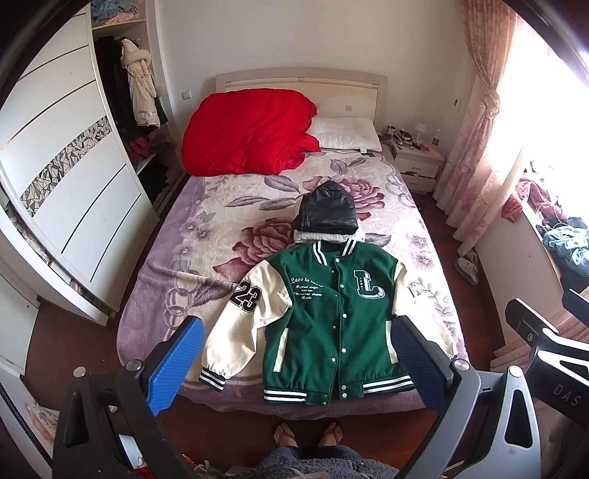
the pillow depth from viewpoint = 1.38m
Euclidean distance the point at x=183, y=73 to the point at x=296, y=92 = 1.01m
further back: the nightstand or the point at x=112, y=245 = The nightstand
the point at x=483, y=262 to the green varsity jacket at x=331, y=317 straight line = 1.37m
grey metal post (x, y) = Not in frame
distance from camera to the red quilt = 1.15m
